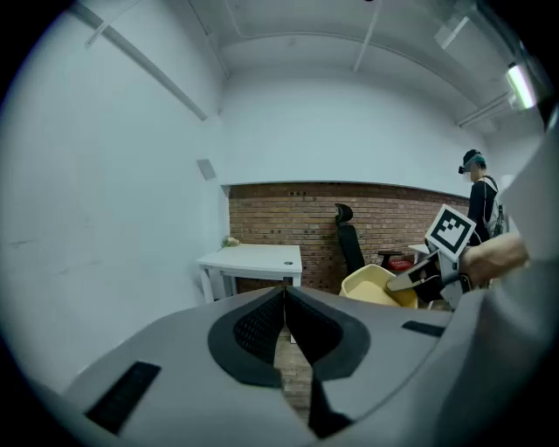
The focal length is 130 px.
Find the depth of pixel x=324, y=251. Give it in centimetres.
139
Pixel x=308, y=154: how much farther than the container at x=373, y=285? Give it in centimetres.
95
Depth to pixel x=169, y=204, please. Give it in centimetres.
84
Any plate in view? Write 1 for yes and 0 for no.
0
